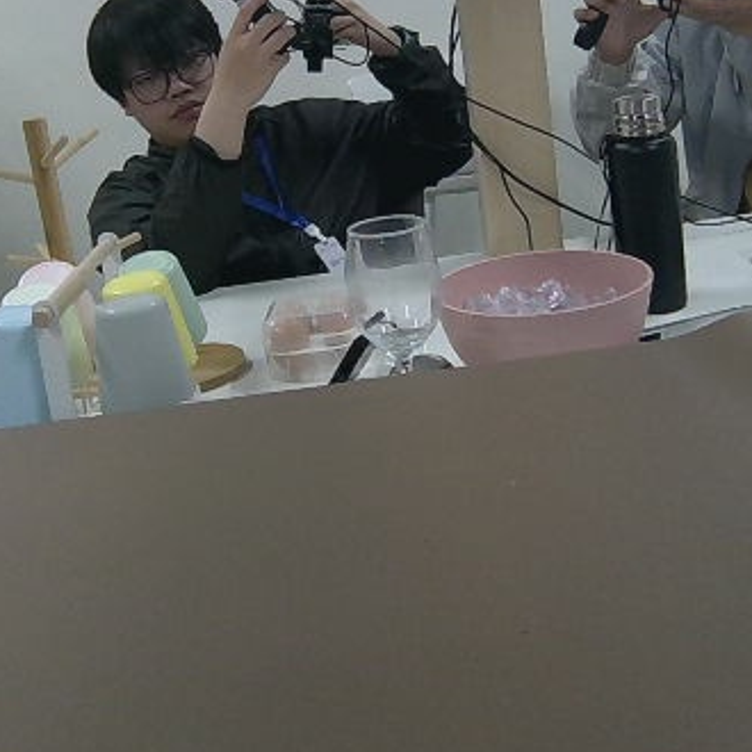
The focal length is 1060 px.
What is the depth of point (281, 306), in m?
1.111
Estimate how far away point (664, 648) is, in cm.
43.2
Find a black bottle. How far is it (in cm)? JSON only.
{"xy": [641, 162], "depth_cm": 107.2}
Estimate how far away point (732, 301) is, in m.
1.110
